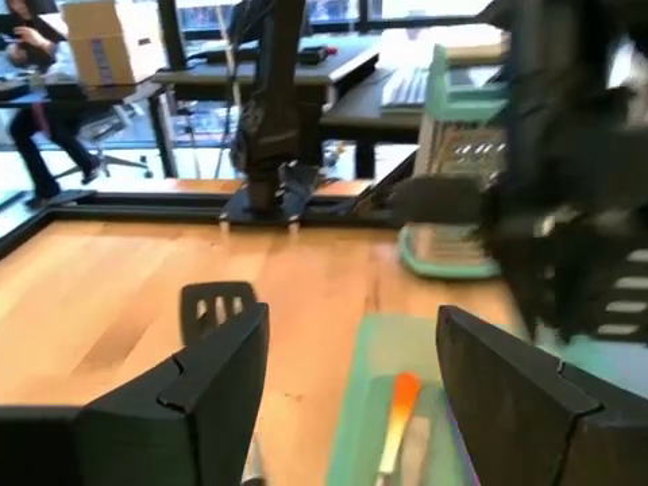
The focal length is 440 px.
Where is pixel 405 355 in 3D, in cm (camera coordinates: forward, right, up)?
(39.6, 7.3, -10.2)

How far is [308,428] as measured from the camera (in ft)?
1.210

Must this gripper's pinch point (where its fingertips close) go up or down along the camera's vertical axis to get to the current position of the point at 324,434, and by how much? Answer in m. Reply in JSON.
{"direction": "down", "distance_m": 0.140}

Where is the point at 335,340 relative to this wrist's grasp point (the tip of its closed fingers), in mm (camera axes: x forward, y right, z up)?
(348, 5, -82)

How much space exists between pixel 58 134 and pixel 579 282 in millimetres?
2702

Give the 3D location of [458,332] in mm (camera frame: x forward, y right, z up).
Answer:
(92, 28, -19)

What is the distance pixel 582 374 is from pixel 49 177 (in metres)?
3.327

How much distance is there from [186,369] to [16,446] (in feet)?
0.113

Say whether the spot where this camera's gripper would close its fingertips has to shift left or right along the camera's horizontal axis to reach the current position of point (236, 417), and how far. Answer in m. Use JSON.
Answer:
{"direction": "left", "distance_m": 0.022}

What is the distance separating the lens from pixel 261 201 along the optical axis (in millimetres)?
657

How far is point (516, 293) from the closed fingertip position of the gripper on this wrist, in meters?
0.192

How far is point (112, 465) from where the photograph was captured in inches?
1.52

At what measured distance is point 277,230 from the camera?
26.03 inches

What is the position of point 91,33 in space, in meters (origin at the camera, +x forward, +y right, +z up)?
(1.914, -1.043, 0.939)

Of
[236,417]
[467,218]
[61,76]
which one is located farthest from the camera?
[61,76]

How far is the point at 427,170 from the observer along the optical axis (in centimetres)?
49.2

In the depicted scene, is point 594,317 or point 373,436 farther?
point 373,436

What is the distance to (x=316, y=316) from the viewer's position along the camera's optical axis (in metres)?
0.492

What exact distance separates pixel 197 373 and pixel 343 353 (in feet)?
1.270

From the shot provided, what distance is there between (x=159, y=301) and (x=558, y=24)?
47.3 centimetres

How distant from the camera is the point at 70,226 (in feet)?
2.301

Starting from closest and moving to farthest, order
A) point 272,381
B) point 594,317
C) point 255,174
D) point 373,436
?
point 594,317
point 373,436
point 272,381
point 255,174

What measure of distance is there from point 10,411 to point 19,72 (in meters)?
2.803

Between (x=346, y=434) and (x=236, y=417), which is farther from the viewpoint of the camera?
(x=346, y=434)

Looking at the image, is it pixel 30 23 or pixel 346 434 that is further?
pixel 30 23

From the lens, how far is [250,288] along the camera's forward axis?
1.565ft

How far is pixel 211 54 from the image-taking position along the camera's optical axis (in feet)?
3.634
